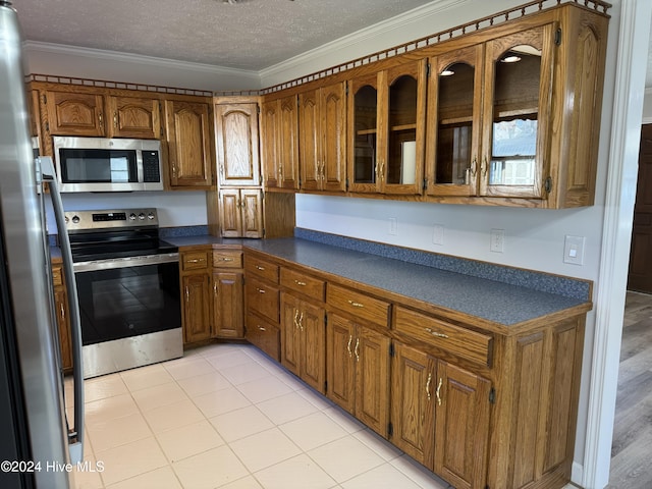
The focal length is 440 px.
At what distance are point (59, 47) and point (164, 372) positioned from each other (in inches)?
106

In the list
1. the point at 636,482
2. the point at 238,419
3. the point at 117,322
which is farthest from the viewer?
the point at 117,322

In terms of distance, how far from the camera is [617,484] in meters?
2.13

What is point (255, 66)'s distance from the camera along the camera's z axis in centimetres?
420

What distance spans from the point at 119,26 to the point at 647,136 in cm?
596

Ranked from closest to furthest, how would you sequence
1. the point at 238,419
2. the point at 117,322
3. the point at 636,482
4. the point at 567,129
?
the point at 567,129
the point at 636,482
the point at 238,419
the point at 117,322

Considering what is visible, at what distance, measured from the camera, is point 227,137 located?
3.91m

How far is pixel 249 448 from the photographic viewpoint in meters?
2.44

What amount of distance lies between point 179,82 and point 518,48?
313 cm

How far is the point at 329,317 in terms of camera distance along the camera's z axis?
8.84 feet

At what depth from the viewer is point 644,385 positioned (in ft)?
10.4

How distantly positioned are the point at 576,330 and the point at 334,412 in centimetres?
152

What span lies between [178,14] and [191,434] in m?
2.57

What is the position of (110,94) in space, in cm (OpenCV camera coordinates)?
(-170, -118, 345)

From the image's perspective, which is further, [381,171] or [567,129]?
[381,171]

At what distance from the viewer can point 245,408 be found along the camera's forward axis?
2.86 meters

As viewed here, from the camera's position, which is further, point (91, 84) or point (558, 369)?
point (91, 84)

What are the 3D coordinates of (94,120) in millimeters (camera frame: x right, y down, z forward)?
(-1802, -962, 3408)

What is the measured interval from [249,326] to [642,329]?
379cm

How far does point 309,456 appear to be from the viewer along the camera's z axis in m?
2.36

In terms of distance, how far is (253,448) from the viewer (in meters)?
2.44

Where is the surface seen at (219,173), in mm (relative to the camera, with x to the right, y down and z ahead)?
(-966, -643, 3979)

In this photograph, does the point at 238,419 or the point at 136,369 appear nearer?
the point at 238,419
